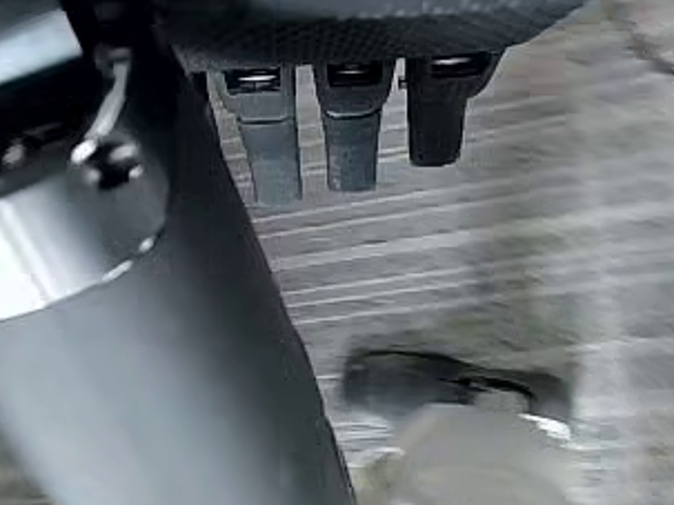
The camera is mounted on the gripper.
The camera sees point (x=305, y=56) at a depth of eight centimetres.
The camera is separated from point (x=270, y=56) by eight centimetres.
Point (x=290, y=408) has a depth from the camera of nine centimetres.
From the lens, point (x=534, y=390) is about sixty centimetres away.
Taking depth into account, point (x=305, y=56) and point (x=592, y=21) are fifty-nine centimetres apart.
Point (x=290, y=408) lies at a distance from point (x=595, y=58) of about fifty-nine centimetres.
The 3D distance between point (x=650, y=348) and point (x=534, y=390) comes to ten centimetres.
